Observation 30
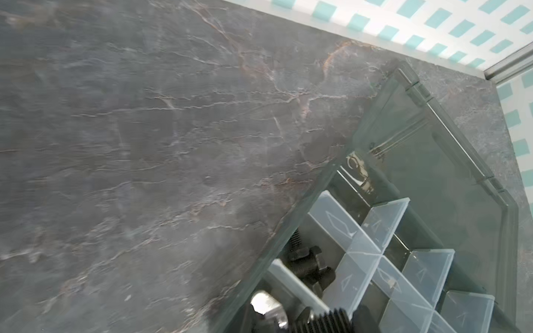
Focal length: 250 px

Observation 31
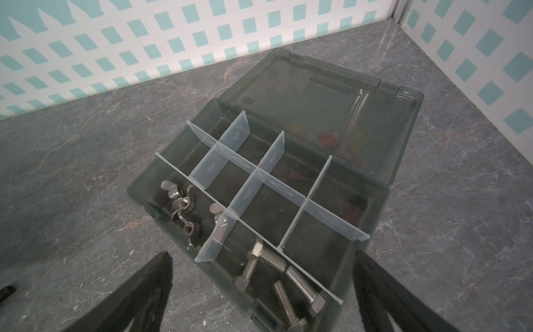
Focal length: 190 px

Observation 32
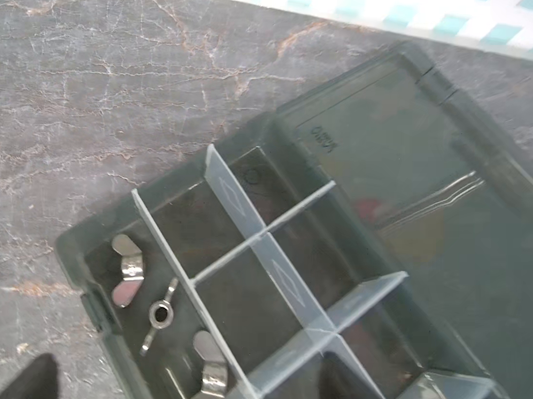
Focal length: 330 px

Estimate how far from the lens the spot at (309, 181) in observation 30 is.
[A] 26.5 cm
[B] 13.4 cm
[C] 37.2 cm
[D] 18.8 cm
[A]
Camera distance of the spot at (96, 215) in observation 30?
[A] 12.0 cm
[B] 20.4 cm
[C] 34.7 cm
[B]
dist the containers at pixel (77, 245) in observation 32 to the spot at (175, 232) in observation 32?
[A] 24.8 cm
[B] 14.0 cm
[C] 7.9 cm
[C]
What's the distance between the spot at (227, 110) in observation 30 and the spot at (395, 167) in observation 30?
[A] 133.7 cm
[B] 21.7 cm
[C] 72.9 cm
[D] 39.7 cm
[B]
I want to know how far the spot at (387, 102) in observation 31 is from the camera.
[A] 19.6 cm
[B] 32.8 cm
[B]
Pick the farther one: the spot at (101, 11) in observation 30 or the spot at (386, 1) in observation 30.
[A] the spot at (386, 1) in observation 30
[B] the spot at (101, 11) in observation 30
[A]
